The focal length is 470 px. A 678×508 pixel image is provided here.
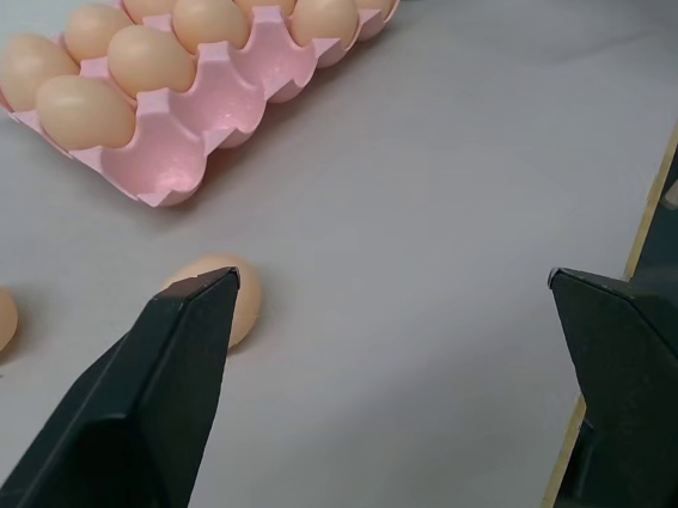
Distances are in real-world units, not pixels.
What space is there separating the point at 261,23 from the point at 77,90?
4.32 inches

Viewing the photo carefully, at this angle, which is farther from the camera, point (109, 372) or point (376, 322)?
point (376, 322)

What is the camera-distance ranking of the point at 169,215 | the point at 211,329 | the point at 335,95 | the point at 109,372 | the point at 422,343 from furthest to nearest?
the point at 335,95 → the point at 169,215 → the point at 422,343 → the point at 211,329 → the point at 109,372

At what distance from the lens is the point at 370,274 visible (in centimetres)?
22.7

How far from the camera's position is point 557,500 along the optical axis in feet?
0.589

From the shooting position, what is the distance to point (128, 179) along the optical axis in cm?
23.6

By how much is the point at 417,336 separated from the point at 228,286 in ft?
0.424

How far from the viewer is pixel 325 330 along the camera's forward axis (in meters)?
0.210

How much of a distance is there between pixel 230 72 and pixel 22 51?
106 millimetres

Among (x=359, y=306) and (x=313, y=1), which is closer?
(x=359, y=306)

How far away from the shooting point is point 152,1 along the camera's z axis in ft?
0.920

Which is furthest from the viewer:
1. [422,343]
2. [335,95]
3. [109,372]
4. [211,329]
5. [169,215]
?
[335,95]

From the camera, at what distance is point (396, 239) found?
23.9 cm

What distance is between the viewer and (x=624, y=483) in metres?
0.075

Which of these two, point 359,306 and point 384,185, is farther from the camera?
point 384,185

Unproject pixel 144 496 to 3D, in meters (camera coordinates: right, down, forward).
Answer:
(-0.026, 0.033, 0.063)

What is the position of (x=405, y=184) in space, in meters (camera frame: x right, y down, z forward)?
(0.037, -0.038, 0.259)

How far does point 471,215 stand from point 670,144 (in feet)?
0.485

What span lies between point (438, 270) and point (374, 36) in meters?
0.194

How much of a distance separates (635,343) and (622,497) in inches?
1.03

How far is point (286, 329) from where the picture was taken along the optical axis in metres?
0.209

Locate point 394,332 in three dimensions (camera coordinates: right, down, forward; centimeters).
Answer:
(2.5, 3.5, 21.0)

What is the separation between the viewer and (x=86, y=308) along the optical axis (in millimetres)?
215
